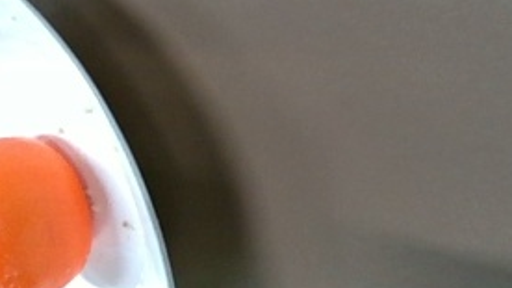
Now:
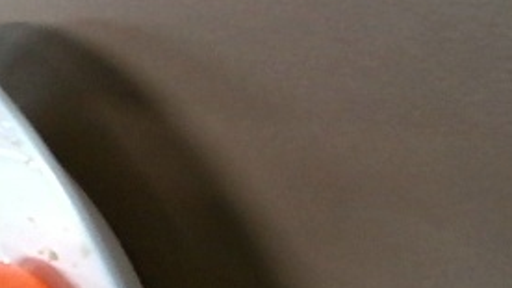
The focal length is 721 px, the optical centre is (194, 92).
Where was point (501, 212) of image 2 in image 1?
[312, 52]
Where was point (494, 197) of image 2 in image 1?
[308, 44]
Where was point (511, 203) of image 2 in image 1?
[316, 46]
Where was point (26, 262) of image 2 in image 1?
[42, 137]
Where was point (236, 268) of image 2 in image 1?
[178, 115]
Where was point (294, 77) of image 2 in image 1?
out of view
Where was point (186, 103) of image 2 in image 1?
[142, 7]
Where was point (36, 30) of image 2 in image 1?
out of view
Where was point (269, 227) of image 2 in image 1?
[195, 83]
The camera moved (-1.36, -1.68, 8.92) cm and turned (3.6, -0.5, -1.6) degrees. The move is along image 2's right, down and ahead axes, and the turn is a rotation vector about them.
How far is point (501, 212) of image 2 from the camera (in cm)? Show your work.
In image 1: (312, 52)
Lens distortion: small
Corrected for the turn = (312, 52) rotated by (-3.6, 0.5, 1.6) degrees = (319, 101)
Parallax in x = 319 - 501 = -182 px
Pixels from centre = 319 - 194 = 125 px
Depth = (focal length * move right - pixels from centre * move ahead) / parallax = (721 * (-1.36) - 125 * 8.92) / (-182) = (-980.56 - 1115) / (-182) = -2095.56 / (-182) = 11.5 cm
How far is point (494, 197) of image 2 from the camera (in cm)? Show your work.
In image 1: (308, 44)
Lens distortion: small
Corrected for the turn = (308, 44) rotated by (-3.6, 0.5, 1.6) degrees = (315, 93)
Parallax in x = 315 - 494 = -179 px
Pixels from centre = 315 - 194 = 121 px
Depth = (focal length * move right - pixels from centre * move ahead) / parallax = (721 * (-1.36) - 121 * 8.92) / (-179) = (-980.56 - 1079.32) / (-179) = -2059.88 / (-179) = 11.5 cm
